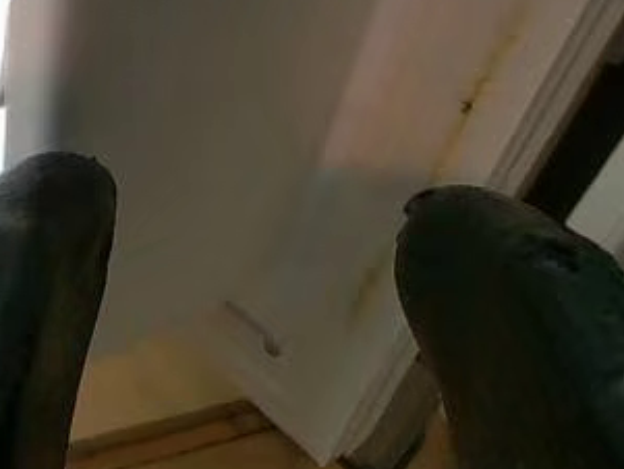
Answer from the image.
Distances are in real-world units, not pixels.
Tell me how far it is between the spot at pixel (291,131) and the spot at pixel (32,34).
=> 56 mm
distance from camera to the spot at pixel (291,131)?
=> 144 mm
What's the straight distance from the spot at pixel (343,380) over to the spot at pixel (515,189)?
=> 57 mm
